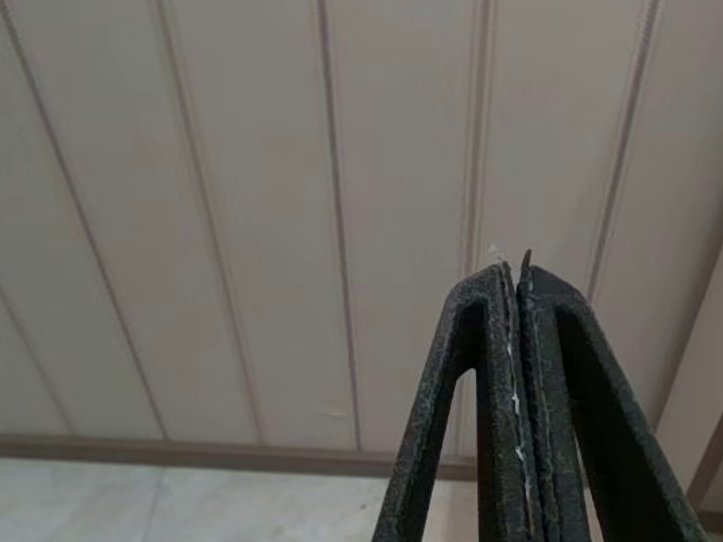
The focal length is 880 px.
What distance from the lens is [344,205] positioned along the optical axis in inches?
31.39

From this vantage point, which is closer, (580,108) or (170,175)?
(580,108)

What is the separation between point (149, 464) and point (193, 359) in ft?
0.75

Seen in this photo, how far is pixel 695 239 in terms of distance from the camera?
0.77 m

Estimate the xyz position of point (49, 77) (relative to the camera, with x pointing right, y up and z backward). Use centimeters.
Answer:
(-24.9, 15.4, -74.0)

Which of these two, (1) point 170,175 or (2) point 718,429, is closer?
(2) point 718,429

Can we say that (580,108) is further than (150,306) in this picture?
No

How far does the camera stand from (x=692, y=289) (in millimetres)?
811

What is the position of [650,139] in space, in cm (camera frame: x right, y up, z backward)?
(22.9, 10.6, -70.4)

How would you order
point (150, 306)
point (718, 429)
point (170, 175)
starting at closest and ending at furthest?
point (718, 429) < point (170, 175) < point (150, 306)

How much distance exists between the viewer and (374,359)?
94.7 cm

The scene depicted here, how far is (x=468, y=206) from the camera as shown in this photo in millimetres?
779

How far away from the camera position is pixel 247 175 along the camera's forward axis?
31.00 inches

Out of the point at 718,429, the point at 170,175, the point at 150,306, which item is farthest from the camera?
the point at 150,306

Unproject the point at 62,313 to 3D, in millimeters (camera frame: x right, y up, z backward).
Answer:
(-313, -45, -953)

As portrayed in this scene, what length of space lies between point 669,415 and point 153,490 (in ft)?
2.06

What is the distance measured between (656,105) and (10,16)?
49.5 centimetres

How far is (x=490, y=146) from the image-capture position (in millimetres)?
730

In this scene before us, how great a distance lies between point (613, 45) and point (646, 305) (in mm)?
285

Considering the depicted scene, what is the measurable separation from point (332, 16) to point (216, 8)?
0.09 metres

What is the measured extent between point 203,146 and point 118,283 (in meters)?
0.21

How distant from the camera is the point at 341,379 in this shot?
3.219 feet

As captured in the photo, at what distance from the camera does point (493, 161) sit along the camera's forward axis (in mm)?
742
